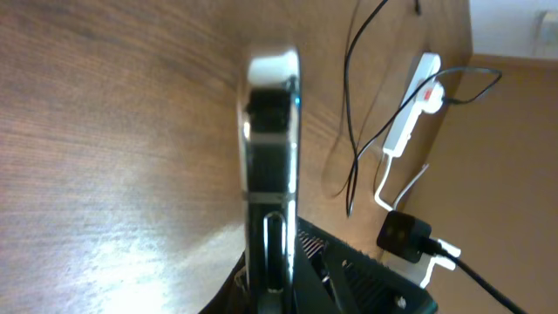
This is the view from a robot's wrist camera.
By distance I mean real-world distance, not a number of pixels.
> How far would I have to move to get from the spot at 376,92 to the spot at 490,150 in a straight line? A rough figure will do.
~0.57 metres
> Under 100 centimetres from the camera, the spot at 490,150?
yes
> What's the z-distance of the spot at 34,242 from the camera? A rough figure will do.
~0.18 metres
